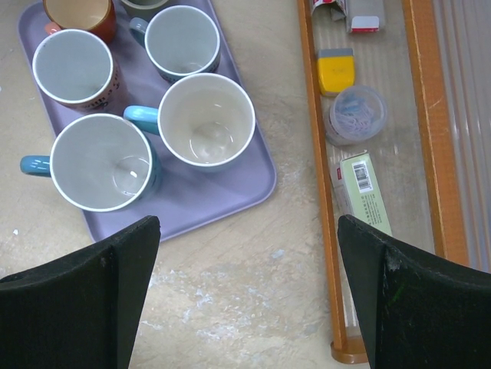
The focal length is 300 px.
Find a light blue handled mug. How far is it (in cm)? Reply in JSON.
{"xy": [179, 38], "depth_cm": 30.5}
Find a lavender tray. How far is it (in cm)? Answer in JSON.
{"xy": [192, 199], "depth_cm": 35.1}
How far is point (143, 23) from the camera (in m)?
0.29
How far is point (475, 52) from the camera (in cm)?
30.6
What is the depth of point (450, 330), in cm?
6.7
